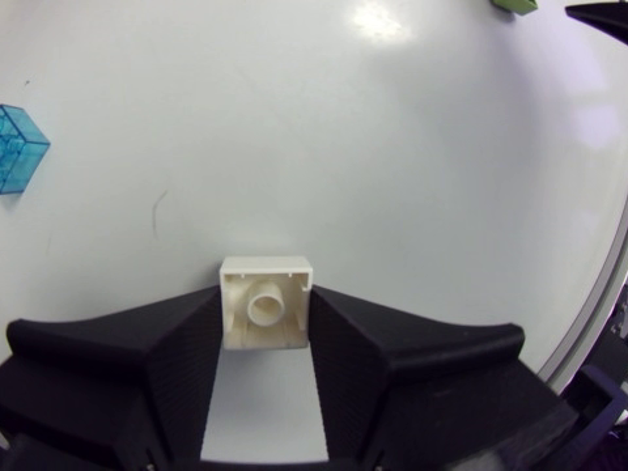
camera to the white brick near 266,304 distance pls 99 millimetres
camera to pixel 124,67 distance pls 94 millimetres
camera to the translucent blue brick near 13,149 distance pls 73 millimetres
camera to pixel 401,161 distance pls 129 millimetres
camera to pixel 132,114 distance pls 100 millimetres
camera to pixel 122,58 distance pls 93 millimetres
